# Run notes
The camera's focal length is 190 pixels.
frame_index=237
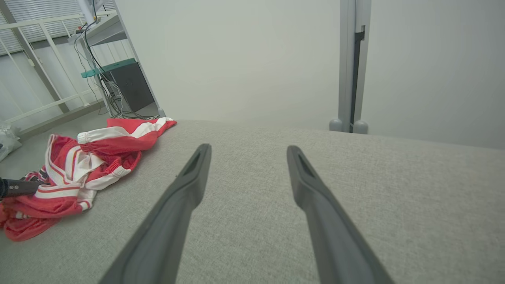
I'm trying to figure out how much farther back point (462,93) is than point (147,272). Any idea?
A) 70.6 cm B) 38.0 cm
B
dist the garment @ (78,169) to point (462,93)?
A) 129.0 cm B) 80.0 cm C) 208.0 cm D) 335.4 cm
B
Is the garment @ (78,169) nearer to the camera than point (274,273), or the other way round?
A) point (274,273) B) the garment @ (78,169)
A
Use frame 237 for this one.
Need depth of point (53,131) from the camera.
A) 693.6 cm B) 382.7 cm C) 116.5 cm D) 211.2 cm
D
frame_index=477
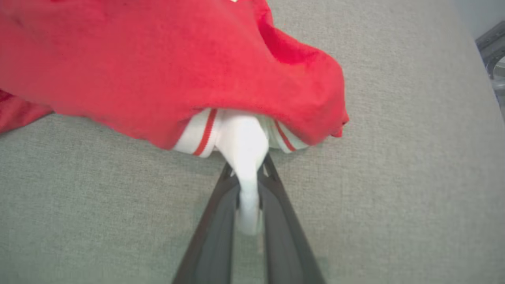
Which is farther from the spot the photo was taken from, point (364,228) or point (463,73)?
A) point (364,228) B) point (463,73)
B
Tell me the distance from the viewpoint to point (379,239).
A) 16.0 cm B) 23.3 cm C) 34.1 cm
A
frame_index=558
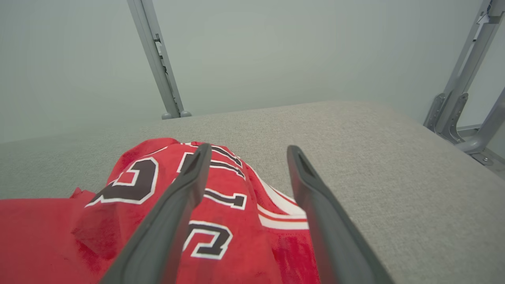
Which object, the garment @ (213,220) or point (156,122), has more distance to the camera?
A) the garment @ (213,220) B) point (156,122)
B
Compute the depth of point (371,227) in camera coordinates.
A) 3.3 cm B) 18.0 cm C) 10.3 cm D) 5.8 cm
B
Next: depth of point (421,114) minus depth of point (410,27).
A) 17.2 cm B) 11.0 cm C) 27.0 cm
A
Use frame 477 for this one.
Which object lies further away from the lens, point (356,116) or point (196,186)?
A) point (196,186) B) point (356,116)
B
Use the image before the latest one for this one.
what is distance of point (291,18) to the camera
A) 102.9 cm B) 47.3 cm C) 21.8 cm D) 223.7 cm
C
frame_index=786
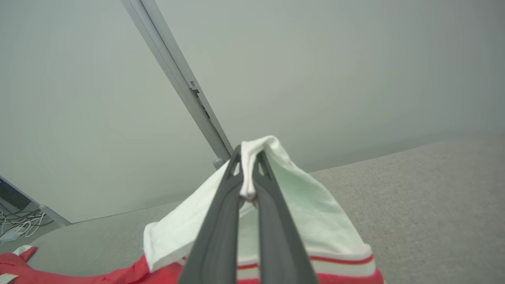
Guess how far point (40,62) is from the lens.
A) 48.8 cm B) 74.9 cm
A
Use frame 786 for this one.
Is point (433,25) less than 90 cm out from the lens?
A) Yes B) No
A
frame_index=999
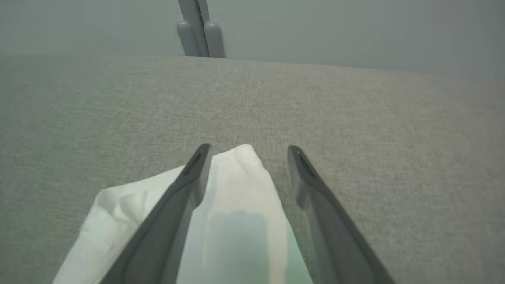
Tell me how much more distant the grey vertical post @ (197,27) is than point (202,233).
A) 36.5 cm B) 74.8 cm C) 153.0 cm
A
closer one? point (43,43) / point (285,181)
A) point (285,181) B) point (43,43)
A
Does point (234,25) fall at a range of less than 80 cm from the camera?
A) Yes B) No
A
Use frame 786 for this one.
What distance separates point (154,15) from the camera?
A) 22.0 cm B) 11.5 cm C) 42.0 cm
C
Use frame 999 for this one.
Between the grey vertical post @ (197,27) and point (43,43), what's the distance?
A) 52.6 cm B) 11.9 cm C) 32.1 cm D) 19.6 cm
A
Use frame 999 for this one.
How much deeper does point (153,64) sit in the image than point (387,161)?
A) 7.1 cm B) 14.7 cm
A
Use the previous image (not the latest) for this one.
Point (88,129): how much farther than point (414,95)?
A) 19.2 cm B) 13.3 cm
B
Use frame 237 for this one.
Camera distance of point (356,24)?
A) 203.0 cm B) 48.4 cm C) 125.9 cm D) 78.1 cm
B
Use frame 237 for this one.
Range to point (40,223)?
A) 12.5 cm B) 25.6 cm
B
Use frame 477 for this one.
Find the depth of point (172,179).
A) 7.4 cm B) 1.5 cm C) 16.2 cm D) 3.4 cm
C
